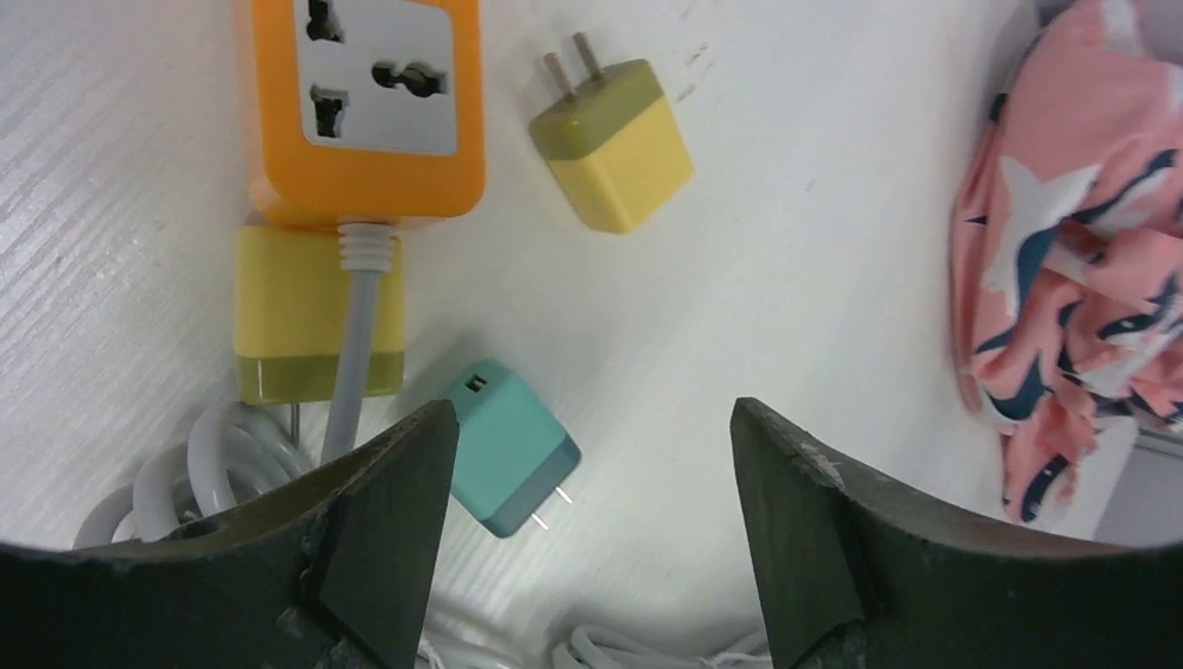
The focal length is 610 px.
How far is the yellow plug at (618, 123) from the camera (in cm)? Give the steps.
Real size ≈ 4.4 cm
Opposite edges: (550, 166), (664, 96)
Size in the image = √((664 − 550)² + (166 − 96)²) = 134 px
Depth = focal length × real size / size in the image = 610 × 4.4 / 134 = 20.0 cm
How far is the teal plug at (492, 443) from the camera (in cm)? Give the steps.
Real size ≈ 4.8 cm
Opposite edges: (445, 396), (548, 498)
Size in the image = √((548 − 445)² + (498 − 396)²) = 145 px
Depth = focal length × real size / size in the image = 610 × 4.8 / 145 = 20.2 cm
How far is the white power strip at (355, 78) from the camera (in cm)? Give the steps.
Real size ≈ 3.2 cm
Opposite edges: (299, 78), (448, 78)
Size in the image = 448 − 299 = 149 px
Depth = focal length × real size / size in the image = 610 × 3.2 / 149 = 13.1 cm
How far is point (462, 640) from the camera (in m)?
0.22
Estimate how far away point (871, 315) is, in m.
0.34
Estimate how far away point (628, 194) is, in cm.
20.1
